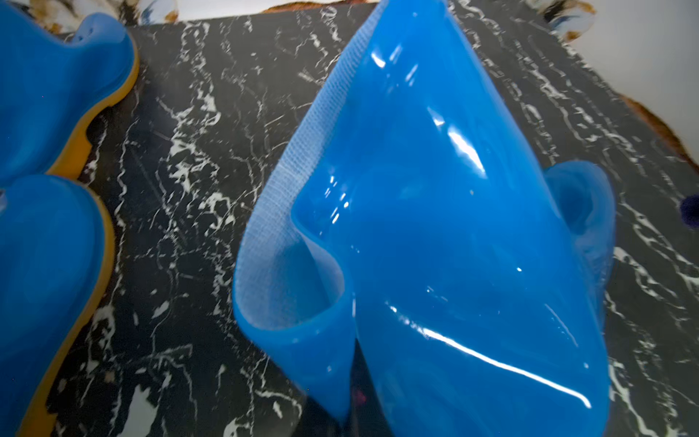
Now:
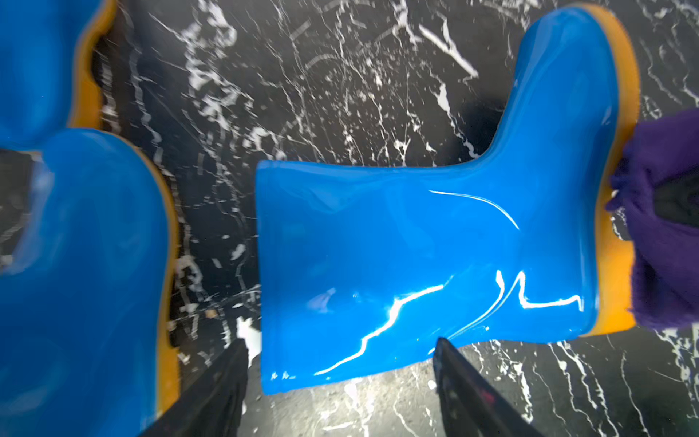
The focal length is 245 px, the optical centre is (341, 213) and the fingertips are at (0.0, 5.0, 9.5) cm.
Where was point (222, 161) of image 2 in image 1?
[175, 219]
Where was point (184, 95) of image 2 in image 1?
[160, 159]
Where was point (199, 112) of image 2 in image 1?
[169, 174]
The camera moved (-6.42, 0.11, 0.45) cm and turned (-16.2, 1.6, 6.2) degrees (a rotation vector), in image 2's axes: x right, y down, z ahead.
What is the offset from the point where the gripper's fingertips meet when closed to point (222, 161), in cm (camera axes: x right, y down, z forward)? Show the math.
Match in image 1: (175, 219)
Lens distortion: small
Corrected for the turn = (175, 219) rotated by (16.2, -1.6, -6.2) degrees = (159, 167)
Shift in x = 159 - 222 = -63 px
Pixels from centre = 159 - 341 = -182 px
Depth = (focal length * move right - pixels from centre * move ahead) / shift = (245 * (-6.42) - (-182) * 0.45) / (-63) = (-1572.9 - (-81.9)) / (-63) = -1491 / (-63) = 23.7 cm
Right of the camera ~ -11.5 cm
Down from the camera ~ -4.7 cm
From the fingertips = (right, down, depth) - fingertips = (-11.5, -4.7, 23.7) - (0.0, 5.0, 9.5) = (-11.5, -9.7, 14.2) cm
Between the fingers? no
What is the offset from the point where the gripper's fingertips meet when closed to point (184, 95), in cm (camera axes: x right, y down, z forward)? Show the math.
Match in image 1: (160, 159)
Lens distortion: small
Corrected for the turn = (160, 159) rotated by (16.2, -1.6, -6.2) degrees = (121, 101)
Shift in x = 121 - 184 = -63 px
Pixels from centre = 121 - 341 = -220 px
Depth = (focal length * move right - pixels from centre * move ahead) / shift = (245 * (-6.42) - (-220) * 0.45) / (-63) = (-1572.9 - (-99)) / (-63) = -1473.9 / (-63) = 23.4 cm
Right of the camera ~ -15.1 cm
Down from the camera ~ -10.6 cm
From the fingertips = (right, down, depth) - fingertips = (-15.1, -10.6, 23.4) - (0.0, 5.0, 9.5) = (-15.1, -15.6, 13.9) cm
Between the fingers? no
